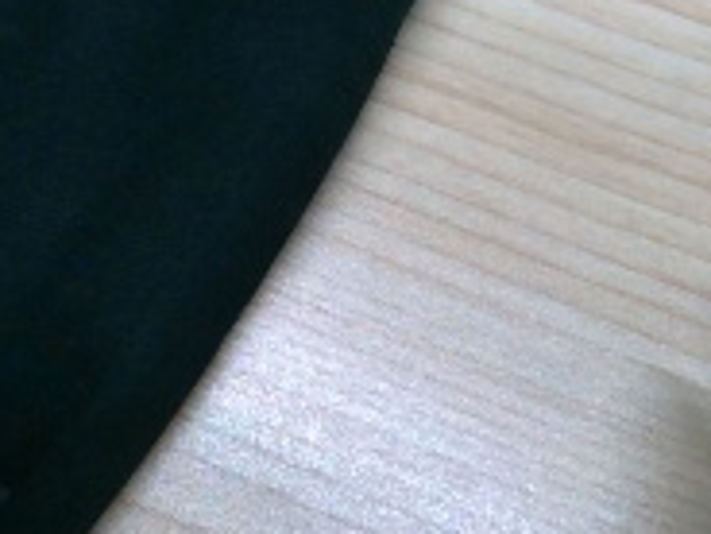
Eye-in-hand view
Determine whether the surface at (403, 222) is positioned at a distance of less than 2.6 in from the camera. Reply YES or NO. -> NO
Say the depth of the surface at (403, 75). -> 5 in
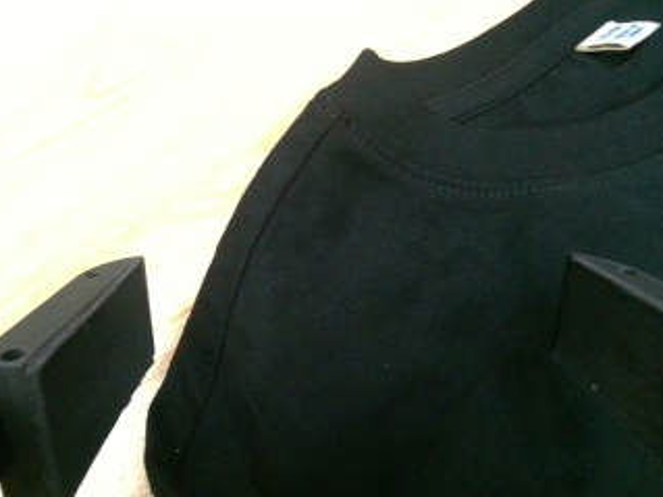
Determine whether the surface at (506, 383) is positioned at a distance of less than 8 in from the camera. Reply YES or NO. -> YES
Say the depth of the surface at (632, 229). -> 5 in
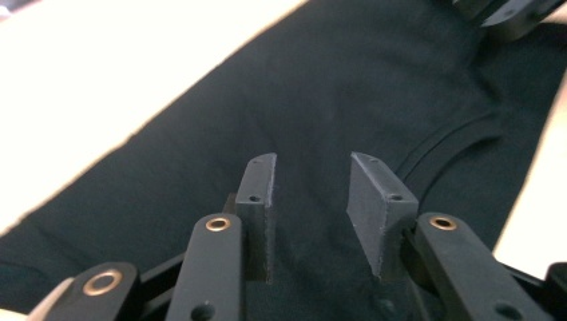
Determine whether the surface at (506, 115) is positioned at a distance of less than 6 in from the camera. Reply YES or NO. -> NO
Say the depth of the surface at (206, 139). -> 9 in
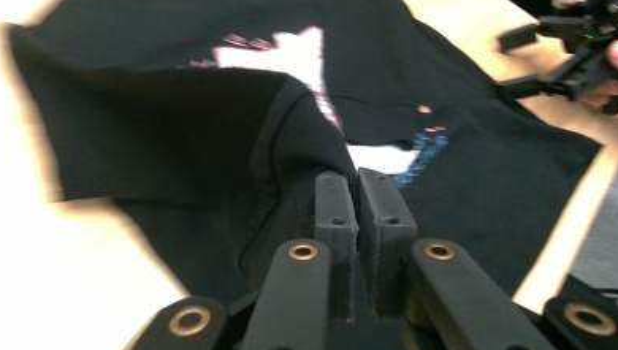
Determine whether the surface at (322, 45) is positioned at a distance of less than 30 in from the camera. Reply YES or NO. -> YES
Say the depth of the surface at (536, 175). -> 13 in
